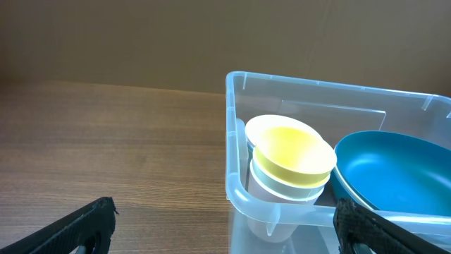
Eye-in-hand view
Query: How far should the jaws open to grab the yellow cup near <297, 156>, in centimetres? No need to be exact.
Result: 7cm
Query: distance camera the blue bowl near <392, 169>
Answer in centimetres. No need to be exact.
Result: 36cm
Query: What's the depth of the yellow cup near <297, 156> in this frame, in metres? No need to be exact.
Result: 0.22m
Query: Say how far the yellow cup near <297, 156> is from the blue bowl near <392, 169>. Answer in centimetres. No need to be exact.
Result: 24cm
